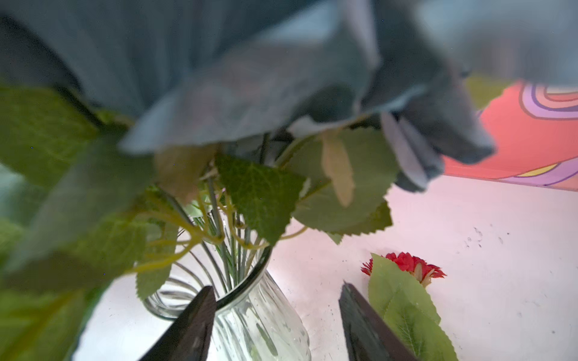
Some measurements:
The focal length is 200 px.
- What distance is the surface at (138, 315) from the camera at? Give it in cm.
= 34.9
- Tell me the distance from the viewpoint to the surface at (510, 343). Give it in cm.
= 22.9
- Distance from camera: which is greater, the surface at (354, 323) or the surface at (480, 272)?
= surface at (480, 272)
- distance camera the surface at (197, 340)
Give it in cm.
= 6.9
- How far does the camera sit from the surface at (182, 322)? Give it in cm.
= 6.7
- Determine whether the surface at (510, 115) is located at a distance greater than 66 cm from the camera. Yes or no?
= No
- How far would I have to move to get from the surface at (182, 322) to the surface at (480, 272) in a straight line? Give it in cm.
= 40.4
